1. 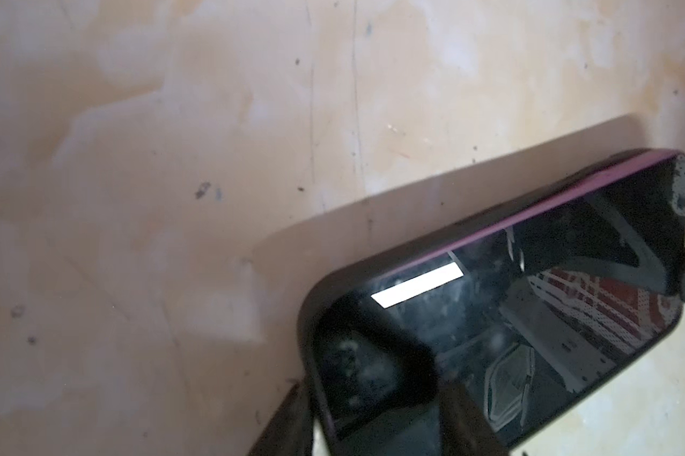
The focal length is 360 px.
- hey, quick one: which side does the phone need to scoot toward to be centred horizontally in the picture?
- Left.
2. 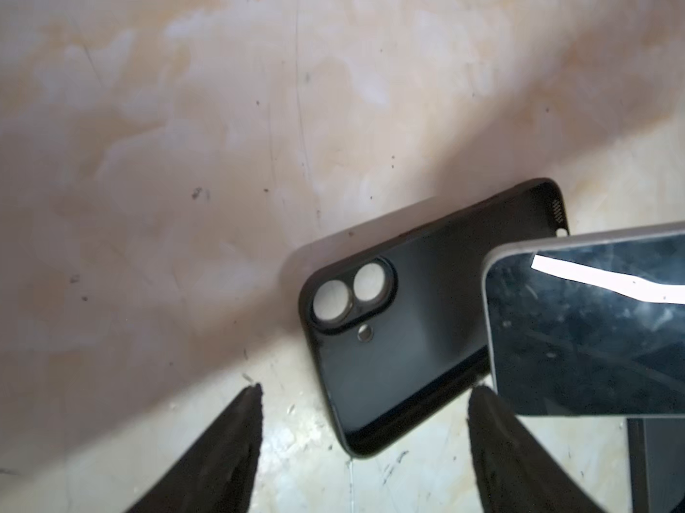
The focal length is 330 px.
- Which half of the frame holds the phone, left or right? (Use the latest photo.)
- Right.
